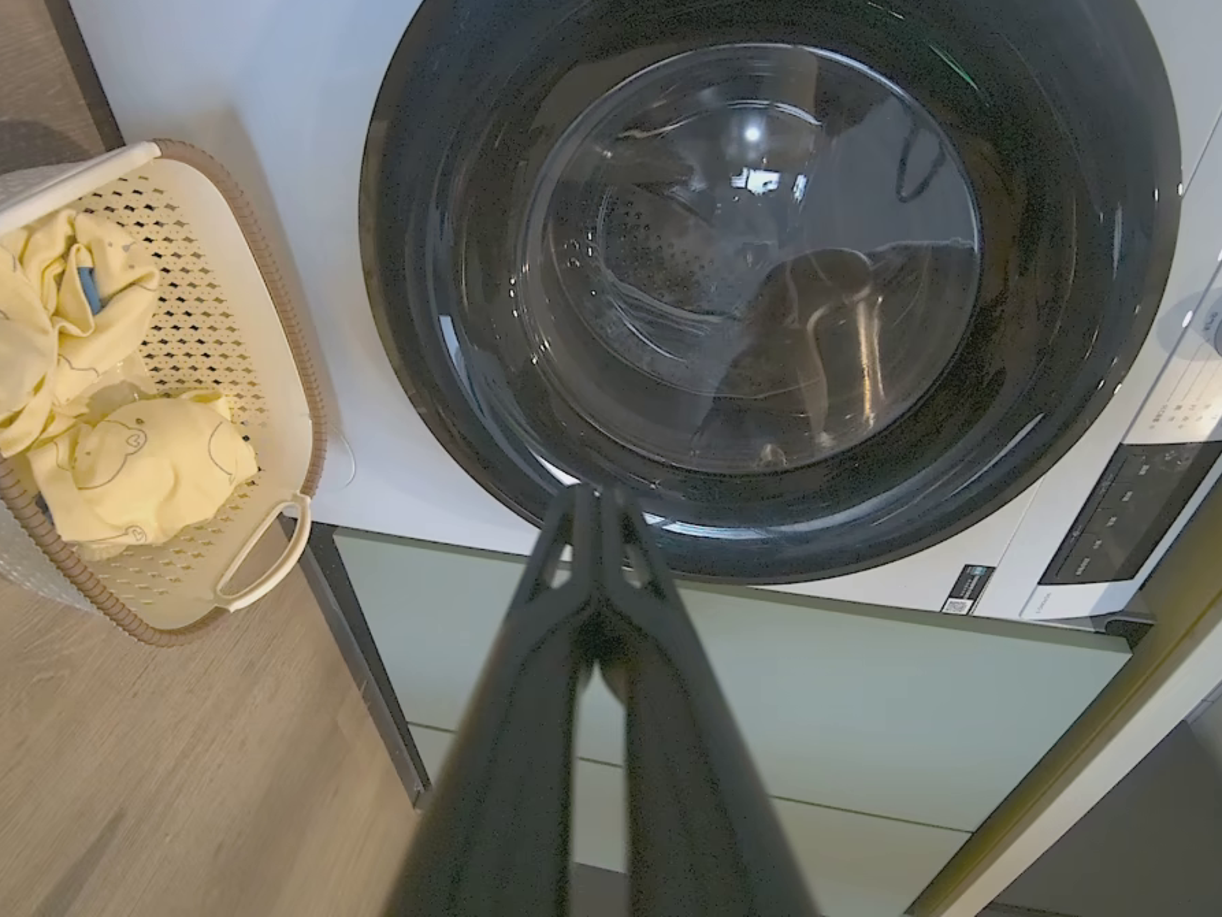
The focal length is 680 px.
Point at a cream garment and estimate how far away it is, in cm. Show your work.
Position in the image: (141, 474)
Edges: (120, 408), (173, 536)
Size in the image = sqrt((173 - 120)^2 + (536 - 408)^2) = 139 px
Actual size: about 10.1 cm
Depth = focal length * actual size / size in the image = 680 * 10.1 / 139 = 49.4 cm
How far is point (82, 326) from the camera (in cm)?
42.1
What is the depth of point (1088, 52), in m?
0.318
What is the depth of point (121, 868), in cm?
57.5
